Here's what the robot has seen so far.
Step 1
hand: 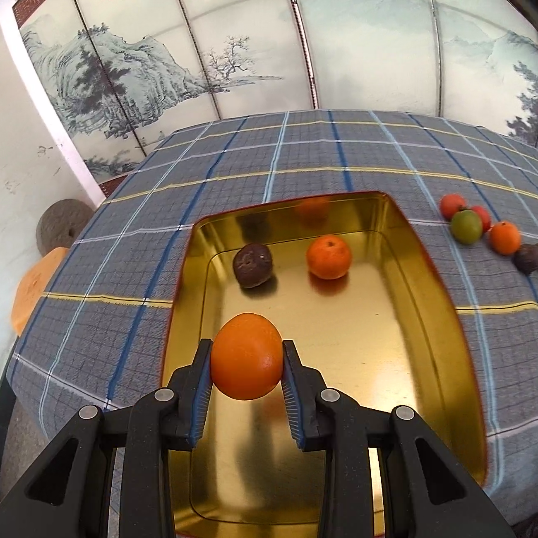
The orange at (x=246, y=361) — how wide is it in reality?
1.2 inches

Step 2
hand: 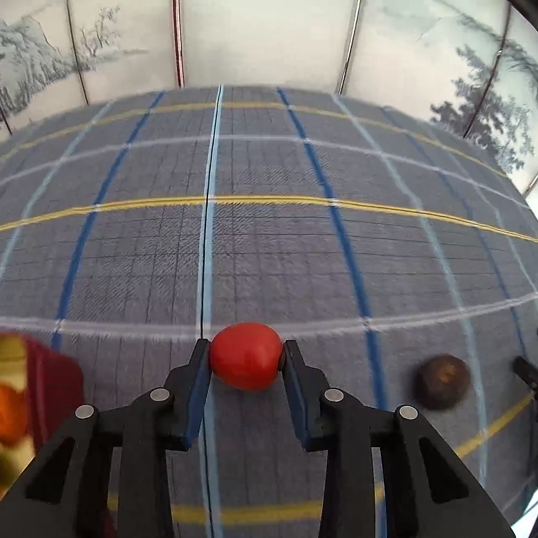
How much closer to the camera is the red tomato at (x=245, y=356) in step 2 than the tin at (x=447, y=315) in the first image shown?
0.9 inches

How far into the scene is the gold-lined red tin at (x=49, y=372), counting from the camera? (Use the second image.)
3.7 inches

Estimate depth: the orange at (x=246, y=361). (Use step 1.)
3.8 inches

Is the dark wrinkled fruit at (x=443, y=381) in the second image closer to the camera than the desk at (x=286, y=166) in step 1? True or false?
true

